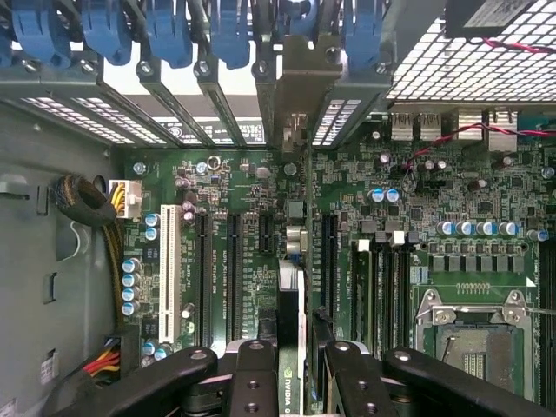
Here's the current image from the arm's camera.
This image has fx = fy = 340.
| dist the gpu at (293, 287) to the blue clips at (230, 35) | 9.1 cm |
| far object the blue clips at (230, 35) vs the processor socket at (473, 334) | the processor socket |
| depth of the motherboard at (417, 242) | 20.4 cm |
